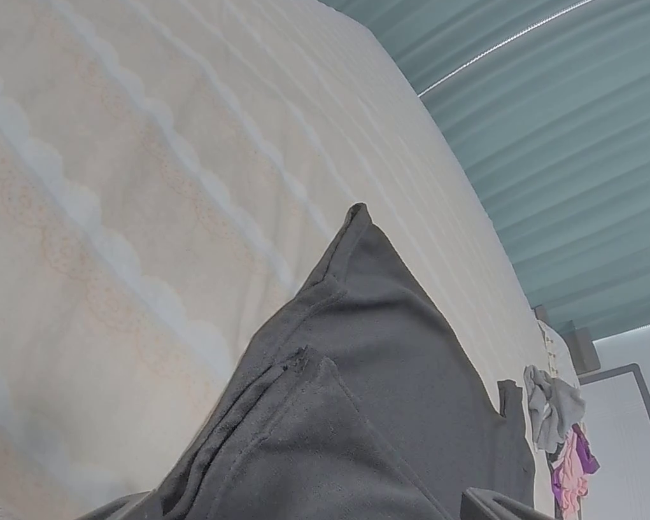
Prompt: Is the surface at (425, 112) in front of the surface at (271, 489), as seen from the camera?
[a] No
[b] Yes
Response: a

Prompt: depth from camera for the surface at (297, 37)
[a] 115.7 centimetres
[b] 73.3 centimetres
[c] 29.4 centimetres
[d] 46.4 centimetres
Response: d

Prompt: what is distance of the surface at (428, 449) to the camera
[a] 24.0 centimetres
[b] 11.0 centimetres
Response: a

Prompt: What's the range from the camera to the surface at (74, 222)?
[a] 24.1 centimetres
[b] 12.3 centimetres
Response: b

